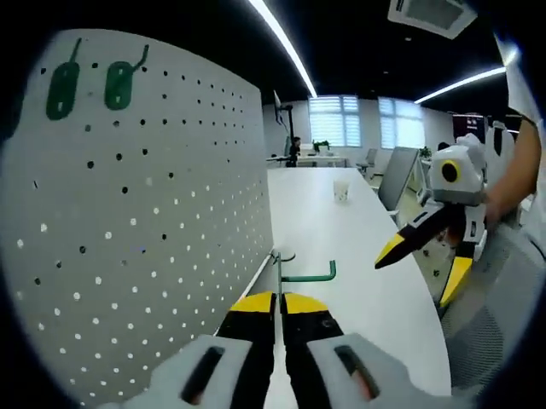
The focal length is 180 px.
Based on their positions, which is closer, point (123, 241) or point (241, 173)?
point (123, 241)

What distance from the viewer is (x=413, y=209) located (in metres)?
2.419

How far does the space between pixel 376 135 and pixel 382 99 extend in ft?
4.229

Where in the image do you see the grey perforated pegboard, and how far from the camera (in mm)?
(154, 221), 132 mm

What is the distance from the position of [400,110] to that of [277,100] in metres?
4.951

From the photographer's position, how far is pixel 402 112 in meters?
4.097

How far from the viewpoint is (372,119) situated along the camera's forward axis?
465.9 centimetres

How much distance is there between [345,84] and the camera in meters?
3.899

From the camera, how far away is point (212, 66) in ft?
0.560

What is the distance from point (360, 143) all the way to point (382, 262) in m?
5.863

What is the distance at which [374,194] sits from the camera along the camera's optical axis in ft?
2.692

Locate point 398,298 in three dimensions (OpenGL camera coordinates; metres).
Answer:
(0.220, -0.161, -0.236)

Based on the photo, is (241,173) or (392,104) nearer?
(241,173)

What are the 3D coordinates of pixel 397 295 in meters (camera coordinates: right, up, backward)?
(0.223, -0.158, -0.244)

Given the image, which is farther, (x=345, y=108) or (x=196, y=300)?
(x=345, y=108)

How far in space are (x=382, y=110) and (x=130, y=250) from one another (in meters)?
6.410

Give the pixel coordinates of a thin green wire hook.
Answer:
[307,279]

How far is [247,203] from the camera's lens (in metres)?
0.303

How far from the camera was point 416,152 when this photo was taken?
664 millimetres
